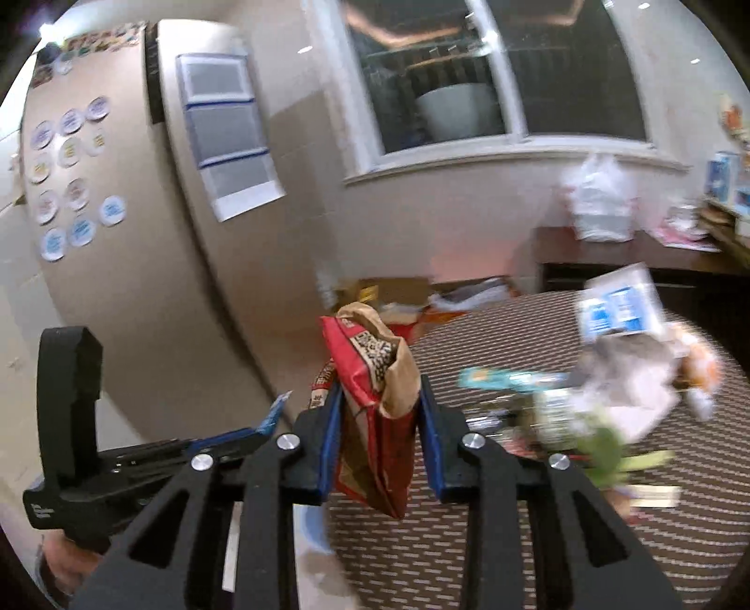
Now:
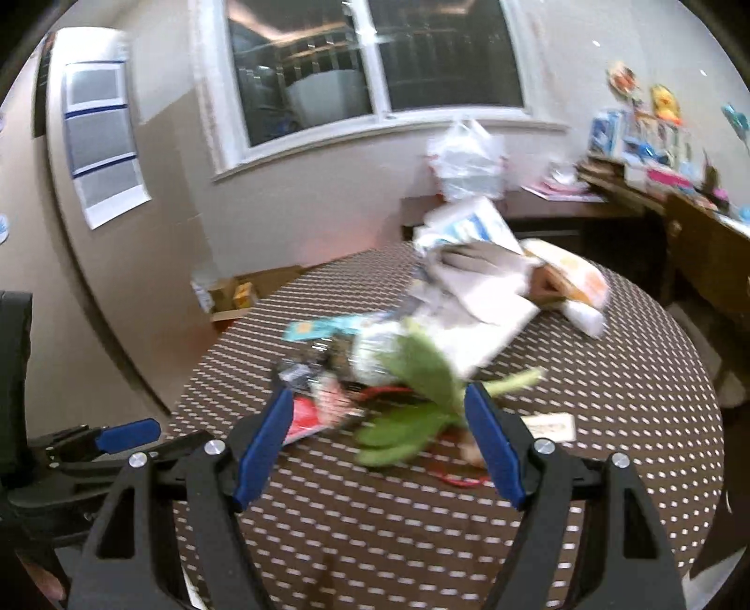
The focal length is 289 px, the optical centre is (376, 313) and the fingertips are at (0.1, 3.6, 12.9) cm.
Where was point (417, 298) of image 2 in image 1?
[587, 371]
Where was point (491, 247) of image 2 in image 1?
[650, 339]
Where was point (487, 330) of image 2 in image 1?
[643, 412]
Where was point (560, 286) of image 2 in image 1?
[688, 371]
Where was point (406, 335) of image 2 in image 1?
[601, 426]
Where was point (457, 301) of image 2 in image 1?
[622, 381]
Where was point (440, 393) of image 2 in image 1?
[610, 466]
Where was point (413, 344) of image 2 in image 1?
[607, 432]
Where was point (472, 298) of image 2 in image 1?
[635, 382]
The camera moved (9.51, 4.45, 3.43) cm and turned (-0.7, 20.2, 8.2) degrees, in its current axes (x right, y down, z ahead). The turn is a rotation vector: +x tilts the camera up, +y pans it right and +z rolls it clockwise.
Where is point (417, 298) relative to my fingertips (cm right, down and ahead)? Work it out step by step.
Match in image 1: (587, 371)
Lens distortion: too large to triangulate
Depth: about 26.7 cm
Right of the camera = (x - centre x) * depth / focal length = (417 - 376) * 26.7 / 289 = 3.8 cm
Down from the camera = (y - centre y) * depth / focal length = (298 - 313) * 26.7 / 289 = -1.4 cm
From the fingertips = (right, down, depth) - fingertips = (3.8, -1.4, 26.7) - (0.1, 3.6, 12.9) = (3.7, -5.0, 13.8) cm
Between the fingers? no
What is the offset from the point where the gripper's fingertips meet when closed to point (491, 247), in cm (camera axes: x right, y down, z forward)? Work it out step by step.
Match in image 1: (650, 339)
Lens distortion: large, but it mostly cancels out here
Without the rotation = (650, 339) rotated by (0.7, -20.2, -8.2) degrees = (501, 306)
Parallax in y = 306 - 247 = 59 px
Pixels from centre = 306 - 313 = -7 px
Depth = (focal length * move down - pixels from centre * move ahead) / parallax = (289 * 4.45 - (-7) * 3.43) / 59 = (1286.05 - (-24.01)) / 59 = 1310.06 / 59 = 22.2 cm
Right of the camera: about 9.5 cm
Down from the camera: about -5.5 cm
From the fingertips = (right, down, depth) - fingertips = (9.5, -5.5, 22.2) - (0.1, 3.6, 12.9) = (9.4, -9.1, 9.3) cm
Between the fingers? no
